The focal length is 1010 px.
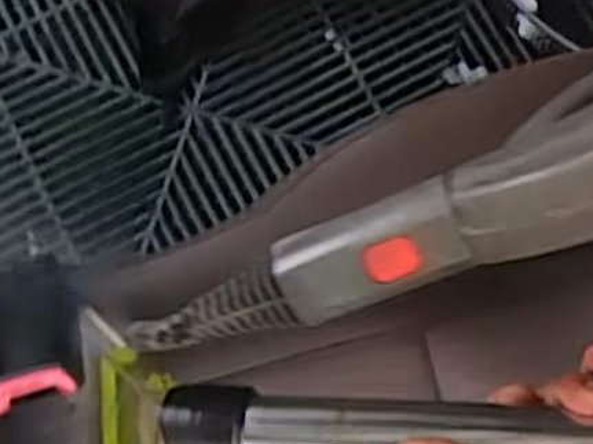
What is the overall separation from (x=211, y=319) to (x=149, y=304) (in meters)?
0.125

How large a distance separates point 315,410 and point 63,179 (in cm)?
46.7

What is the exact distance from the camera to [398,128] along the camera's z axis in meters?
0.517

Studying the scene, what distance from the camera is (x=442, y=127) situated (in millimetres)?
514

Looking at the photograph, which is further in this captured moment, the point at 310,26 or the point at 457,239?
the point at 310,26

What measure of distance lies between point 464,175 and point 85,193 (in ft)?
1.779

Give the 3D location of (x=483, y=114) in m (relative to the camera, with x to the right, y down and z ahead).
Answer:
(0.096, -0.055, 0.511)

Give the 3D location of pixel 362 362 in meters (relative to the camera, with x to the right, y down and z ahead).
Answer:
(0.035, 0.075, 0.536)

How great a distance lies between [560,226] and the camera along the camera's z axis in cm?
33.2

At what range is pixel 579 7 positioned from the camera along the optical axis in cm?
87.3

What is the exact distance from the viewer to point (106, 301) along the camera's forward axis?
21.25 inches

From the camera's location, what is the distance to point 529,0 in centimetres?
80.0

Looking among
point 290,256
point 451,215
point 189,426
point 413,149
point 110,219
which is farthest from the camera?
point 110,219

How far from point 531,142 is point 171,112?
541 mm

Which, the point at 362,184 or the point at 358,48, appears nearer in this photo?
the point at 362,184

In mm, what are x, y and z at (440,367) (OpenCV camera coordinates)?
(77, 78, 539)

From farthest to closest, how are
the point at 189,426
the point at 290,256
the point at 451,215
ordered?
the point at 189,426, the point at 290,256, the point at 451,215

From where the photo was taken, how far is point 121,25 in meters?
0.879

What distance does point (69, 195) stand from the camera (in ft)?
2.770

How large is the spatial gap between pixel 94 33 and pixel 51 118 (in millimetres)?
83

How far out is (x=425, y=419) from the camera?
43.1 cm

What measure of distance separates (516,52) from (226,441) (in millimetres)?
523

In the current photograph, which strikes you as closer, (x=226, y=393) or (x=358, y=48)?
(x=226, y=393)
